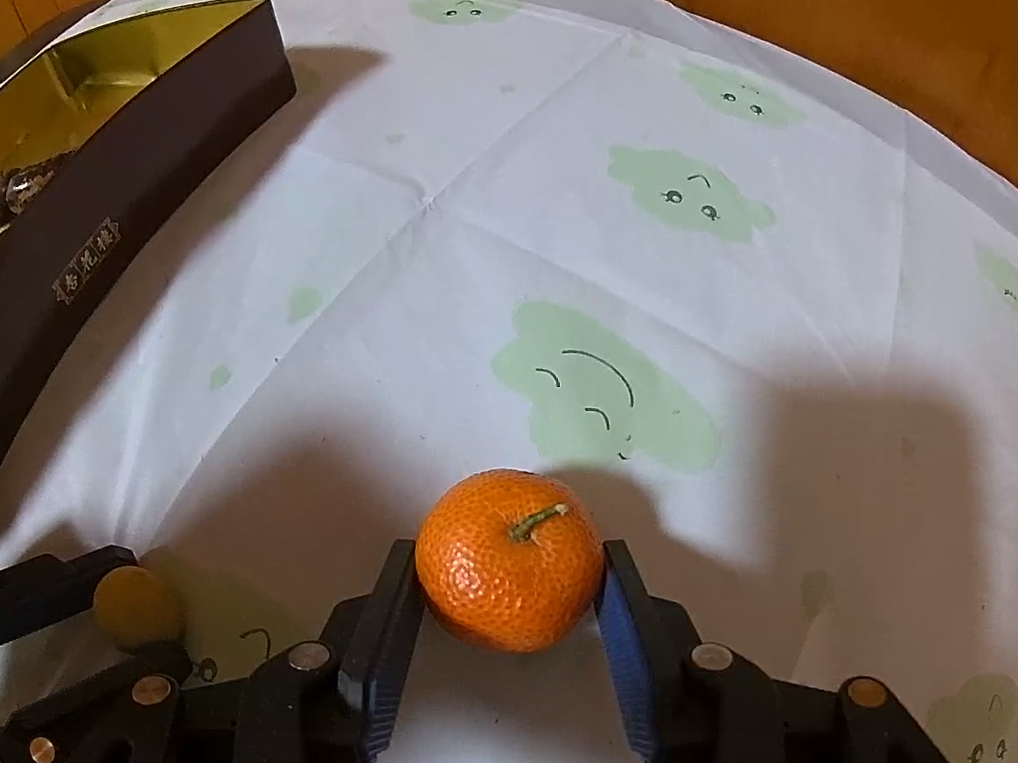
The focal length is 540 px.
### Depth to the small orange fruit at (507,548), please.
It's about 0.098 m away.

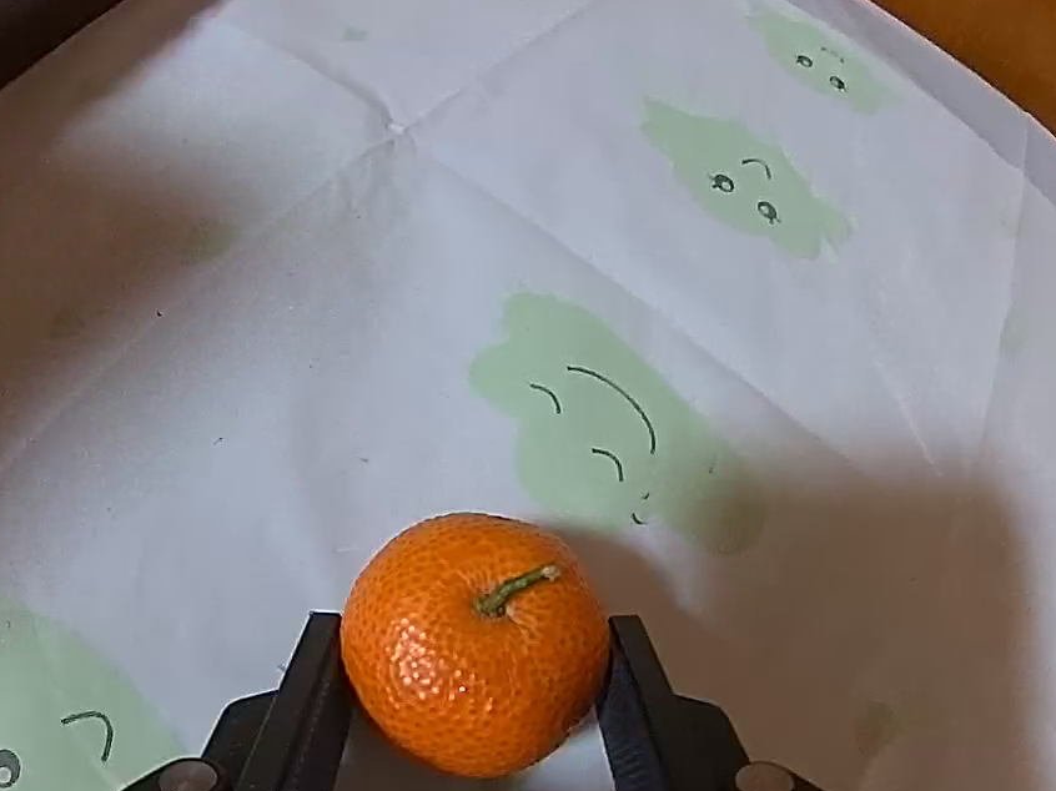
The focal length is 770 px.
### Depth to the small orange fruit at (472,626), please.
It's about 0.098 m away.

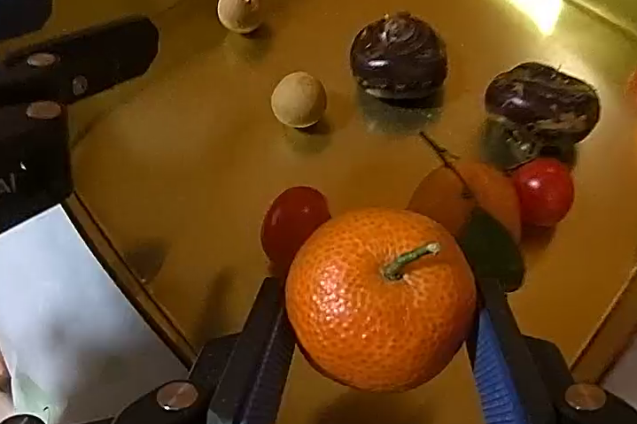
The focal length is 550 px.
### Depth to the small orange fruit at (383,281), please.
It's about 0.099 m away.

